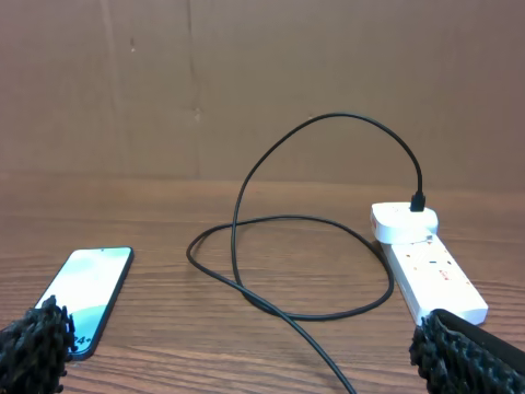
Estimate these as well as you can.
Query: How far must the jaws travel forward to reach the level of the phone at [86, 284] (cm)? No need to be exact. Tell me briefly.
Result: 23 cm more.
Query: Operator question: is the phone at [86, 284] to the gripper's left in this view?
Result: Yes.
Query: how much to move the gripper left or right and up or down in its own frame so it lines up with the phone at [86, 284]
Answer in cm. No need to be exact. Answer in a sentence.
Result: The gripper should go 18 cm to the left and 17 cm down.
